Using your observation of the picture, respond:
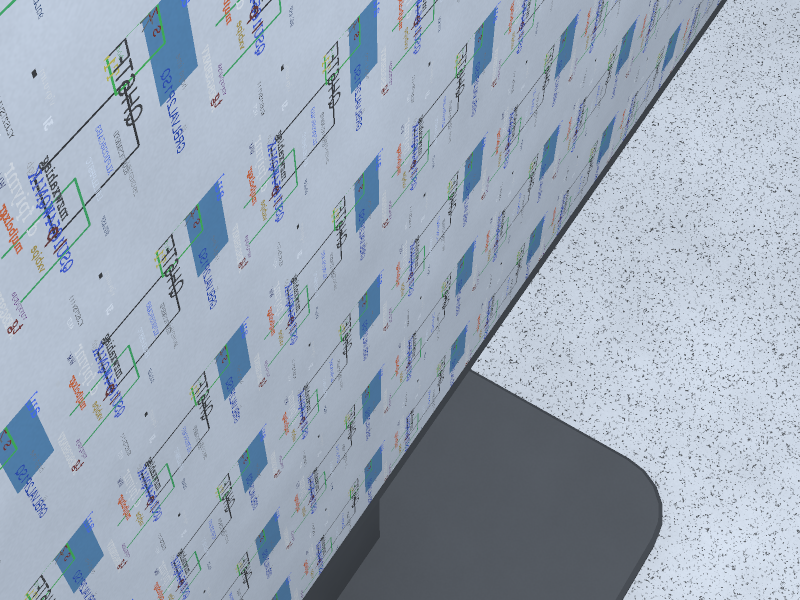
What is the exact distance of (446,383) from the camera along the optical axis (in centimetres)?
48.9

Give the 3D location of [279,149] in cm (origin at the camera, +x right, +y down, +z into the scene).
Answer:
(-2.2, -2.8, 27.2)

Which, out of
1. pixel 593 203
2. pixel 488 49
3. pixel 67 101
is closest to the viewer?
pixel 67 101

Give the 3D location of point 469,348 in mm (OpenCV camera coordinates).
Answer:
(23, 16, 494)

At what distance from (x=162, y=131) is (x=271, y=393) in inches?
4.64

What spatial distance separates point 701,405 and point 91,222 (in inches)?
16.64

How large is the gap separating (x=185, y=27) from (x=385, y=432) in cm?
24.5

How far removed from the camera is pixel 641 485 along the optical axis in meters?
0.576

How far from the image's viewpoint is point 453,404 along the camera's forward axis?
593 millimetres

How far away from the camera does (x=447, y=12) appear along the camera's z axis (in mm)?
315

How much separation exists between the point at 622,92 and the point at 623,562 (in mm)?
180

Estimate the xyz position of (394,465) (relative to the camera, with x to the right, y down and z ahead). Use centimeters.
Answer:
(-0.2, 5.4, 48.1)

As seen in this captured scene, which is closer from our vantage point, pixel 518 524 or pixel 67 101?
pixel 67 101

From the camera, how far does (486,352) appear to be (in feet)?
2.024

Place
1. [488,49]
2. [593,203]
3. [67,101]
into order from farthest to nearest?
[593,203] > [488,49] > [67,101]

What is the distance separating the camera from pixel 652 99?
1.851ft

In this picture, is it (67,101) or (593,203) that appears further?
(593,203)

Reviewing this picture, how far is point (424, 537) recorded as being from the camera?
0.565 metres

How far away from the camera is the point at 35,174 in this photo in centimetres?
20.2

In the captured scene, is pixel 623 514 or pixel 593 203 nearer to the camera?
pixel 623 514

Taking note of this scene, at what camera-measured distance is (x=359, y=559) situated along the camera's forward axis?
55.2cm

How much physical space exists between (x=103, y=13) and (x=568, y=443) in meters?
0.413

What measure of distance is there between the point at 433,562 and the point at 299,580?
124 mm
